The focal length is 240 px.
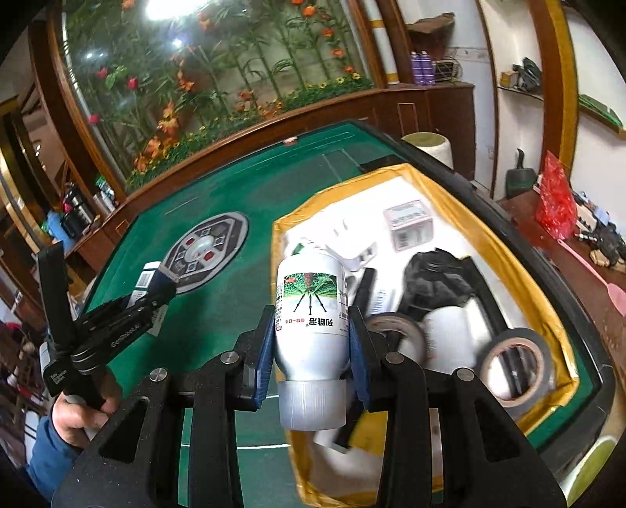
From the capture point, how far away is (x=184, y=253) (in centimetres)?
38.9

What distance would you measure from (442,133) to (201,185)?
4.396 feet

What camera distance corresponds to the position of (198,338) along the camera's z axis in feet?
0.805

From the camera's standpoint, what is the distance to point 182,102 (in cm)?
101.7

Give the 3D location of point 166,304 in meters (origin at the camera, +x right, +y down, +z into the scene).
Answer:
(-0.153, 0.053, 0.223)

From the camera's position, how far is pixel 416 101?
106.3 cm

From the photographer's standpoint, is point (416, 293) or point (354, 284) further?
point (354, 284)

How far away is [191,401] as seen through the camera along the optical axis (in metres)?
0.063

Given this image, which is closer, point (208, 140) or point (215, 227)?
point (215, 227)

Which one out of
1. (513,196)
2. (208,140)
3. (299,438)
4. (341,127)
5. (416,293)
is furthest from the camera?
(208,140)

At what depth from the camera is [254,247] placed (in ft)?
1.089

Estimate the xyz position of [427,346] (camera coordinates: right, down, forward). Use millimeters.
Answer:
(76, 58, 136)

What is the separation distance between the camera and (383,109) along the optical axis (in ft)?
3.865

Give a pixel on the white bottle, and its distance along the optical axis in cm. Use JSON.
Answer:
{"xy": [310, 313], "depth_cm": 9.5}

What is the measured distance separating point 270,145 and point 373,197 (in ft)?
1.617

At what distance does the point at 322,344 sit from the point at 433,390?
0.046m

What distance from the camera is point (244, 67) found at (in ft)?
3.264

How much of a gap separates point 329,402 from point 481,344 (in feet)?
0.438
